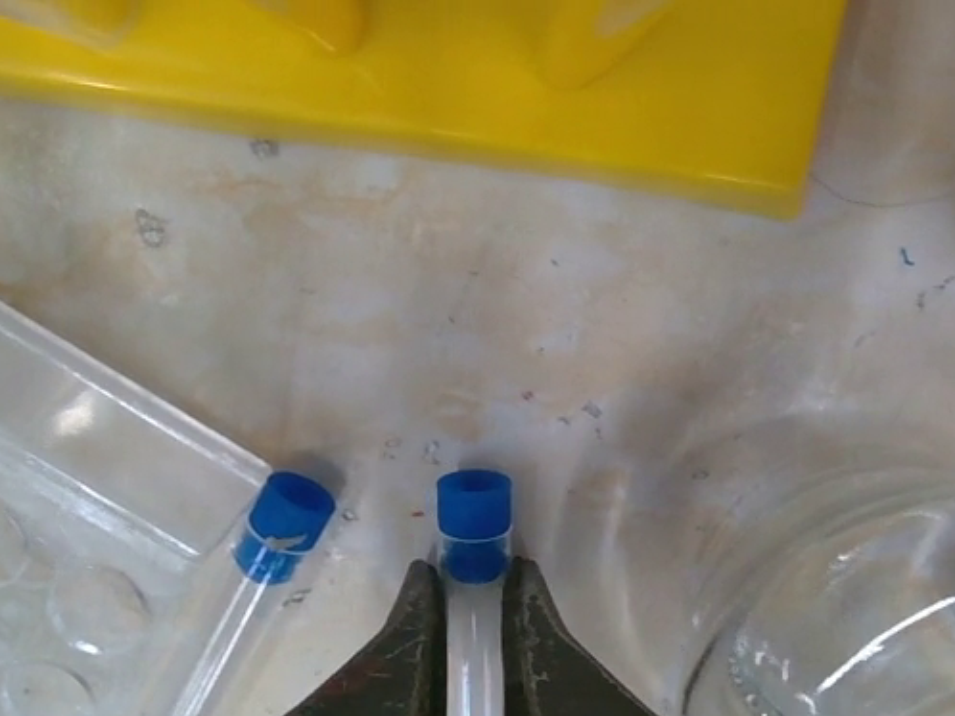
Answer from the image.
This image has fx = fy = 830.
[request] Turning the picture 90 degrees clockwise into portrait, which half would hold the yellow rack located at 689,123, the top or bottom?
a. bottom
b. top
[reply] a.
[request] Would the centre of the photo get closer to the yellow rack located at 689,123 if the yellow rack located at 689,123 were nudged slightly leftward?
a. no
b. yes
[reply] b.
